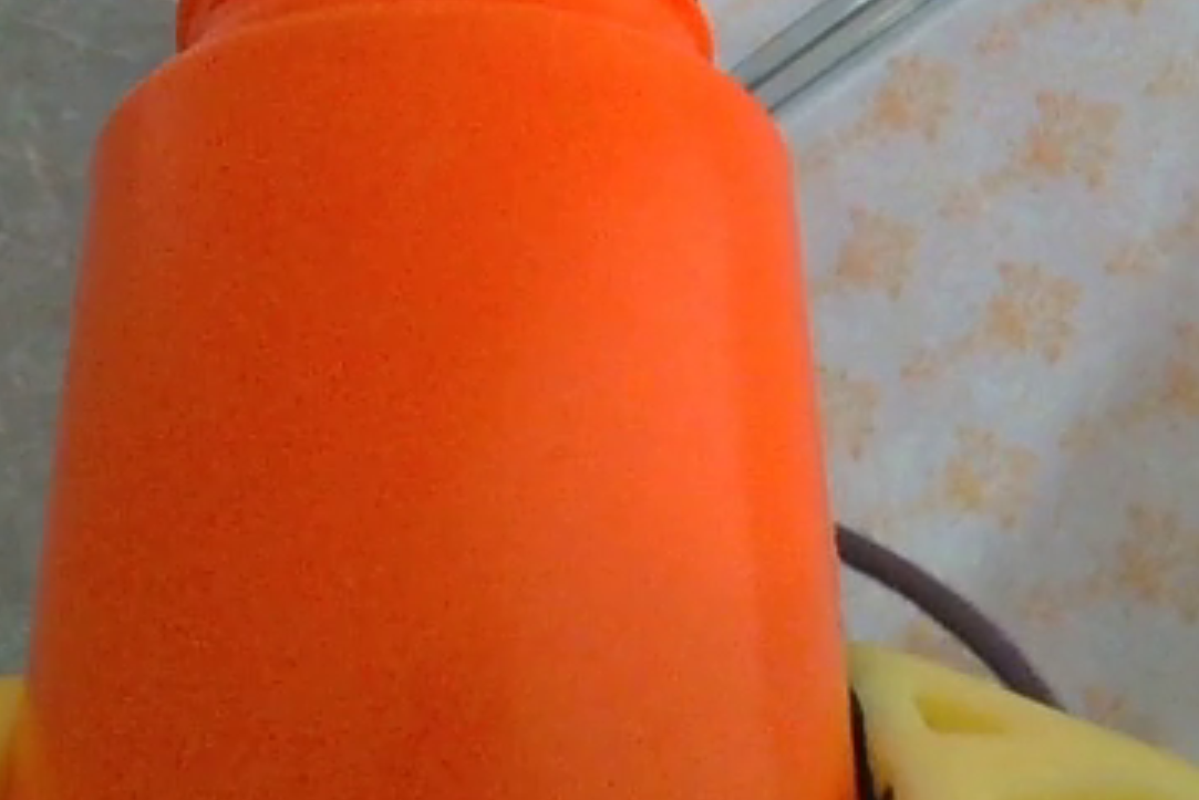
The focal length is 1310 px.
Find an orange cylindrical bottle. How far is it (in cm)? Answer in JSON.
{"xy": [436, 708], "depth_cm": 6.2}
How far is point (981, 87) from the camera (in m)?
0.73
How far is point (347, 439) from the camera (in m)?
0.07
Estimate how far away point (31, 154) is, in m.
0.50
